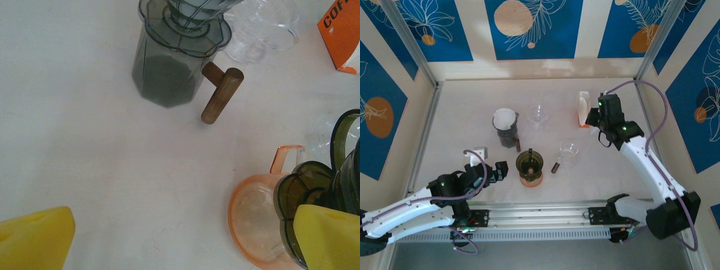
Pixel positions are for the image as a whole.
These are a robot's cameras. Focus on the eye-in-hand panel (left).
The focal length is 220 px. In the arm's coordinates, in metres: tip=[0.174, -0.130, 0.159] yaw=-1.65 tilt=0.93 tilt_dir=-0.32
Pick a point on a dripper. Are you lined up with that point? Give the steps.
Dripper: pixel (315, 188)
Where the gripper would land, going straight down: (139, 230)
Offset right in the picture: about 0.138 m
Offset up in the picture: about 0.030 m
Picture right, in the arm's axes = (cos(yaw), sin(yaw)) = (cos(-1.65), sin(-1.65)) = (-0.079, -0.997)
Picture up, in the arm's axes = (-sin(yaw), cos(yaw)) = (0.997, -0.079)
Move = offset right * picture right + offset up * picture up = 0.138 * (-0.079, -0.997) + 0.030 * (0.997, -0.079) = (0.019, -0.140) m
Goal = tip + move = (0.174, -0.130) + (0.019, -0.140) = (0.193, -0.270) m
Distance to move = sqrt(0.019^2 + (-0.140)^2) = 0.141 m
Lined up (within 0.02 m)? 0.141 >= 0.02, so no
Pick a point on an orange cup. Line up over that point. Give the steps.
Orange cup: pixel (252, 216)
Where the gripper would land, going straight down: (139, 230)
Offset right in the picture: about 0.130 m
Offset up in the picture: about 0.014 m
Picture right, in the arm's axes = (cos(yaw), sin(yaw)) = (cos(-1.65), sin(-1.65)) = (-0.079, -0.997)
Picture up, in the arm's axes = (-sin(yaw), cos(yaw)) = (0.997, -0.079)
Move = offset right * picture right + offset up * picture up = 0.130 * (-0.079, -0.997) + 0.014 * (0.997, -0.079) = (0.004, -0.131) m
Goal = tip + move = (0.174, -0.130) + (0.004, -0.131) = (0.178, -0.261) m
Distance to move = sqrt(0.004^2 + (-0.131)^2) = 0.131 m
Lined up before the move (within 0.02 m)? 0.131 >= 0.02, so no
